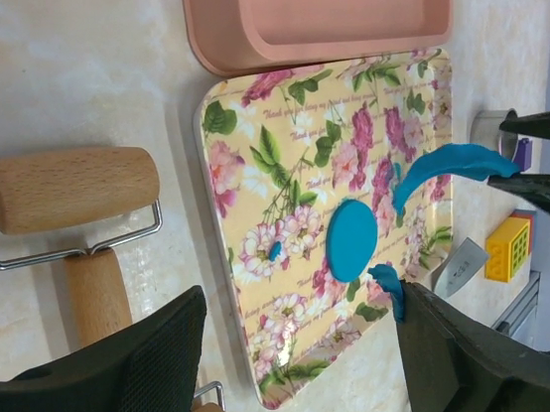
The gap from the gripper tips to the wooden roller near column 59, row 189 is around 100 mm.
Measured sideways from the fingers, the position of the tiny blue crumb near column 382, row 272 is 26 mm right.
The round blue dumpling wrapper near column 353, row 228 is located 194 mm from the end effector's fingertips.
The distance from the camera to the tiny blue crumb near column 382, row 272 is 148 mm.
